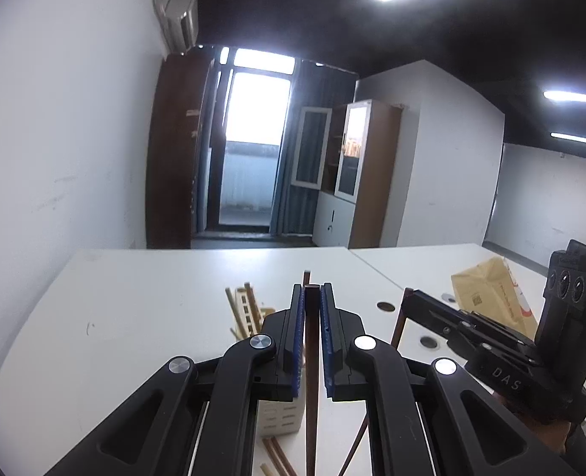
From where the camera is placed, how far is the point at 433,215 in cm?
236.0

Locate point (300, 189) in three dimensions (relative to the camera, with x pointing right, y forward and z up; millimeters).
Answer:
(88, 3237, 608)

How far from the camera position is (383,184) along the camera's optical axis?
2388mm

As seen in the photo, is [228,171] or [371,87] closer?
[371,87]

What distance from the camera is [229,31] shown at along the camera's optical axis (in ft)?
7.000

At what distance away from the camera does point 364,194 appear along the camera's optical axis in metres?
2.371

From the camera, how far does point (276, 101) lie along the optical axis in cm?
300.8

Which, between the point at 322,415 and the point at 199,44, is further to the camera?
the point at 199,44

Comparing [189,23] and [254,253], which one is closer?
[254,253]

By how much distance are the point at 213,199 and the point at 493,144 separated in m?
3.607

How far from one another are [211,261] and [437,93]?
2.473m

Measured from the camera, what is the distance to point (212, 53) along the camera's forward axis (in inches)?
96.60

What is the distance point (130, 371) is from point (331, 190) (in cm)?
270.8

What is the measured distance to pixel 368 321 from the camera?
0.644 m

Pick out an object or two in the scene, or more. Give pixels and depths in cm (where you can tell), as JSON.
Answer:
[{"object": "white slotted utensil holder", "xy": [280, 418], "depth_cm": 30.6}, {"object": "dark brown chopstick", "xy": [309, 425]}, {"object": "white table", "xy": [146, 323], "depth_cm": 51.5}, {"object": "brown paper bag", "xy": [488, 293], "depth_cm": 51.2}]

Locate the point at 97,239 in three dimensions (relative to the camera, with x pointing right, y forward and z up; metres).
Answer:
(-0.976, 1.027, -0.020)

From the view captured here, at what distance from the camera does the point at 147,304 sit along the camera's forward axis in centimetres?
58.2

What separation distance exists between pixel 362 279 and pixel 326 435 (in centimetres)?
61.4
